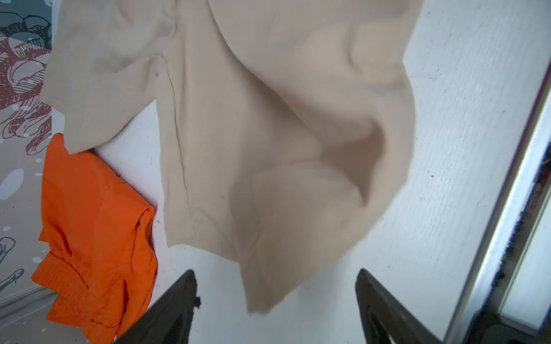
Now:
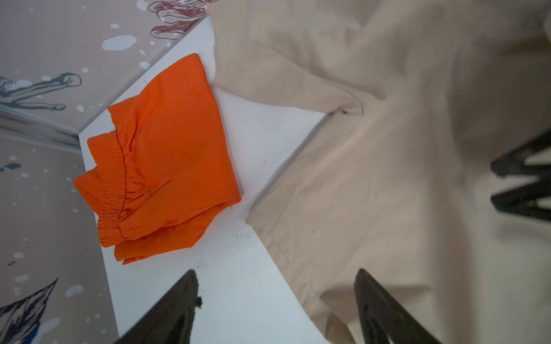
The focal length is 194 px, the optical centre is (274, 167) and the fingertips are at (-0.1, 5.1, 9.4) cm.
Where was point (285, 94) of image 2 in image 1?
[119, 108]
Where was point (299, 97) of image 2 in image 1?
[125, 100]
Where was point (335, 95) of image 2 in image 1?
[142, 68]
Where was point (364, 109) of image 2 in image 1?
[165, 55]
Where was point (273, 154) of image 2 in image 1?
[151, 146]
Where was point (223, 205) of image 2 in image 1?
[141, 224]
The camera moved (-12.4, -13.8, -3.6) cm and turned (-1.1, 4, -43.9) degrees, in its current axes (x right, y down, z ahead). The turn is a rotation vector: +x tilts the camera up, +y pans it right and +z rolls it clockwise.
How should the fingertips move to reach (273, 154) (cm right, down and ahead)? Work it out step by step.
Match in image 1: (151, 146)
Lens distortion: small
Without the rotation = (151, 146) rotated by (1.1, -4, 43.9) degrees = (185, 53)
Parallax in y = 53 - 154 = -101 px
Pixels from centre = 53 - 167 = -114 px
Depth = (focal length * move down - pixels from centre * move ahead) / parallax = (194 * (-13.8) - (-114) * (-3.6)) / (-101) = (-2677.2 - 410.4) / (-101) = -3087.6 / (-101) = 30.6 cm
Right of the camera ~ -0.1 cm
Down from the camera ~ -1.9 cm
From the fingertips = (right, down, depth) - fingertips = (-0.1, -1.9, 30.6) - (-0.1, 5.1, 9.4) = (0.0, -7.0, 21.2) cm
Between the fingers? no
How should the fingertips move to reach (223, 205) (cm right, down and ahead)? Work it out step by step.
Match in image 1: (141, 224)
Lens distortion: small
Without the rotation = (141, 224) rotated by (1.1, -4, 43.9) degrees = (120, 104)
Parallax in x = 120 - 223 = -103 px
Pixels from centre = 120 - 274 = -154 px
Depth = (focal length * move right - pixels from centre * move ahead) / parallax = (194 * (-12.4) - (-154) * (-3.6)) / (-103) = (-2405.6 - 554.4) / (-103) = -2960 / (-103) = 28.7 cm
Right of the camera ~ -7.5 cm
Down from the camera ~ 5.3 cm
From the fingertips = (right, down, depth) - fingertips = (-7.5, 5.3, 28.7) - (-0.1, 5.1, 9.4) = (-7.4, 0.2, 19.3) cm
Between the fingers? no
